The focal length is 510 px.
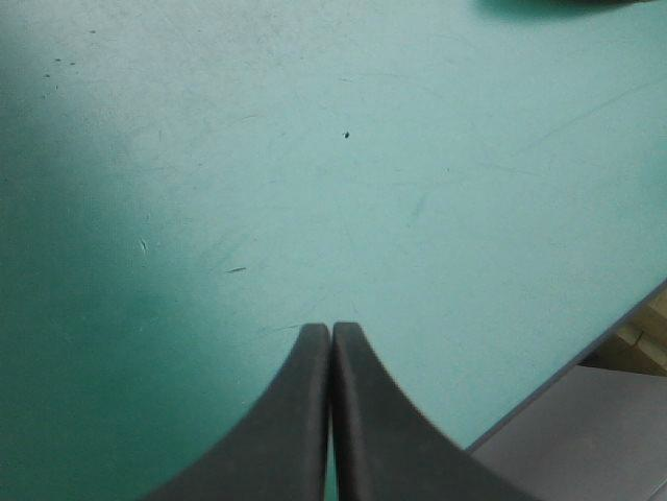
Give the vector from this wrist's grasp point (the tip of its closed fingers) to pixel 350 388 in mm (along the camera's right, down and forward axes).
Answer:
(2, -4, -33)

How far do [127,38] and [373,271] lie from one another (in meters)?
0.220

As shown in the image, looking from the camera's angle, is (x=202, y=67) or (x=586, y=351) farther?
(x=202, y=67)

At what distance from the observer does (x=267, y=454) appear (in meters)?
0.068

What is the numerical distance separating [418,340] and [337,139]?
12.1cm

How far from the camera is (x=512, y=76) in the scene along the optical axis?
0.310 metres

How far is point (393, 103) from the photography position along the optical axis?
303 millimetres

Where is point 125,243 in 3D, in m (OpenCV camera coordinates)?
(-0.104, 0.010, 0.265)

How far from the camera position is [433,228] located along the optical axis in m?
0.265

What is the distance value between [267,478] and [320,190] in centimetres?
22.1

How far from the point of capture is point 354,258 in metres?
0.258

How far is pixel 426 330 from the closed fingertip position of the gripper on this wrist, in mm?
129

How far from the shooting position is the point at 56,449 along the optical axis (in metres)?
0.221

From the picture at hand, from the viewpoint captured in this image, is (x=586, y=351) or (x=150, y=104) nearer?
(x=586, y=351)

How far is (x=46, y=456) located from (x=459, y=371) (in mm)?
181

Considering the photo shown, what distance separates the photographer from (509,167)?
281 millimetres

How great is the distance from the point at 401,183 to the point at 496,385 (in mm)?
111

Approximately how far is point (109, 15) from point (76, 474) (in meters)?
0.273

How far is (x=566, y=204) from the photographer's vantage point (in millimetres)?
270

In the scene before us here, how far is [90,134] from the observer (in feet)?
0.973

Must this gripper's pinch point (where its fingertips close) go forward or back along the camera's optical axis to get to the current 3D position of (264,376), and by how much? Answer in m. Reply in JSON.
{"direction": "forward", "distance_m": 0.113}

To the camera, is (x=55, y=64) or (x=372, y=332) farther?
(x=55, y=64)

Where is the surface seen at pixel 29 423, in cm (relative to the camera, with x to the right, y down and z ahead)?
(-13.0, 8.6, 22.6)

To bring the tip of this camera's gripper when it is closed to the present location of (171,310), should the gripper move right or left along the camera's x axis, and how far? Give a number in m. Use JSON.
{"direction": "left", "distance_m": 0.077}

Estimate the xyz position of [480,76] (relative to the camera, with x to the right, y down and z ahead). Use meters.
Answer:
(0.091, -0.089, 0.311)
